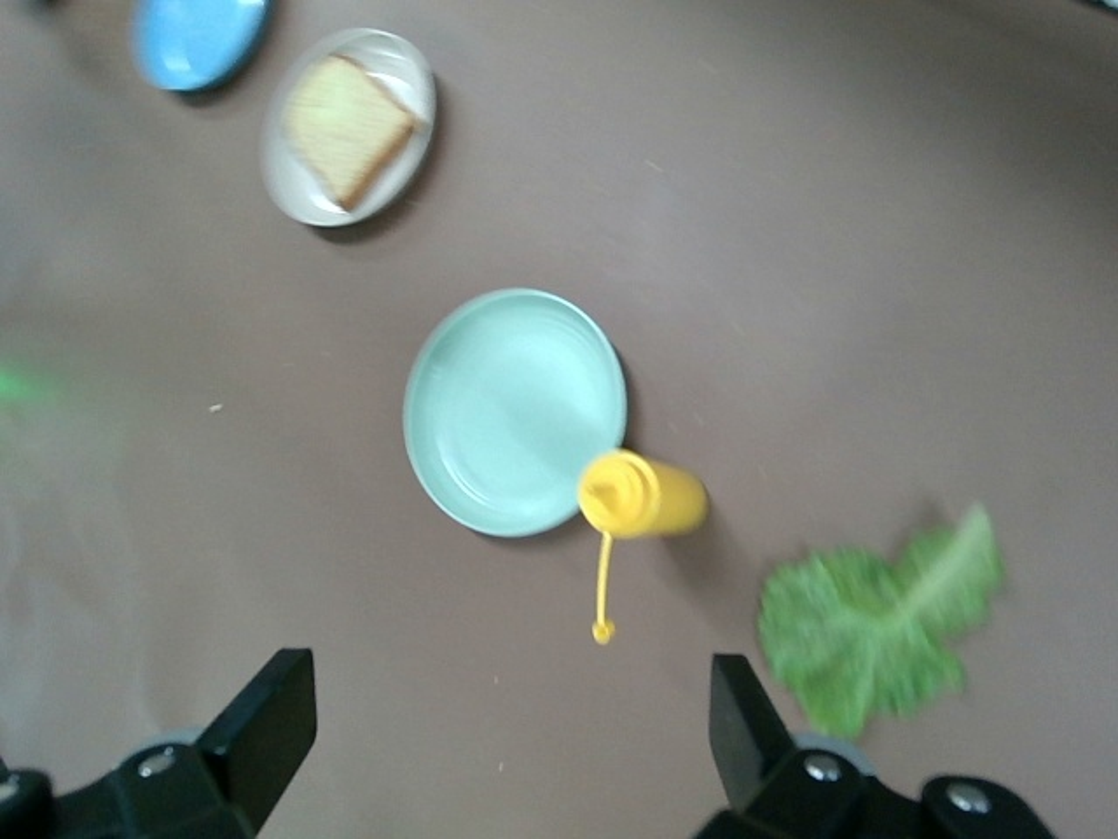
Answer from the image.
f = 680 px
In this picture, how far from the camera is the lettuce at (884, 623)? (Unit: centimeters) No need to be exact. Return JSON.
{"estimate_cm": 42}
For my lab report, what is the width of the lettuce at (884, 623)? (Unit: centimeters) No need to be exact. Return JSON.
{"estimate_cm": 14}
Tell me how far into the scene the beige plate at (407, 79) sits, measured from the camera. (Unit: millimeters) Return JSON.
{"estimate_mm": 648}
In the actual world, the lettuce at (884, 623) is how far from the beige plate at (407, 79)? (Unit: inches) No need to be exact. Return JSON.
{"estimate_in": 24}
